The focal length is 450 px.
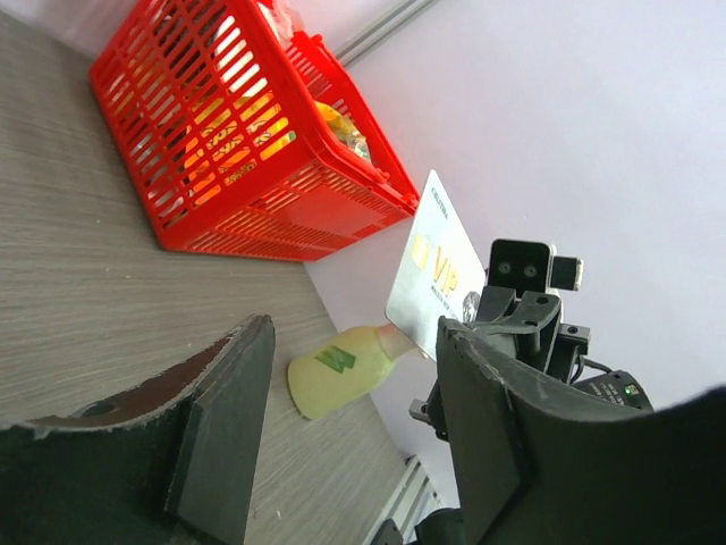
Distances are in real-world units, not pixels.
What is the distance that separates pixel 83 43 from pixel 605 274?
0.813 meters

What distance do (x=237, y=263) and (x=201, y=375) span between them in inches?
21.73

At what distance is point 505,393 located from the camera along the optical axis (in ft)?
0.274

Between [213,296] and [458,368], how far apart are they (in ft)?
1.546

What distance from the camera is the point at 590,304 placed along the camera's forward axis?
2.354ft

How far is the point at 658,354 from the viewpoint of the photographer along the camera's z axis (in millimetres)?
688

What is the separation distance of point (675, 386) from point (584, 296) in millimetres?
189

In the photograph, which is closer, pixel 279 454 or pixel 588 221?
pixel 279 454

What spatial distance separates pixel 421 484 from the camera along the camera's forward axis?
775mm

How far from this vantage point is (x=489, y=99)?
2.530 ft

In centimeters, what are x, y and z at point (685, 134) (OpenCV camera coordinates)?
(49.1, -21.4, 67.2)

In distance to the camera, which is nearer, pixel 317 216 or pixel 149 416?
pixel 149 416

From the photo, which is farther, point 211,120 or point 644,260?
point 644,260

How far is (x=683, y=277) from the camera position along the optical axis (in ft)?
2.212

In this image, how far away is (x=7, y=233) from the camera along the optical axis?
0.347 m

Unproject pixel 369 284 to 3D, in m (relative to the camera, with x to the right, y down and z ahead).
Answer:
(0.009, 0.017, 0.825)

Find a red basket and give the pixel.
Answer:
[227, 148]

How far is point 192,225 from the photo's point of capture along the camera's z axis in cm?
47.5
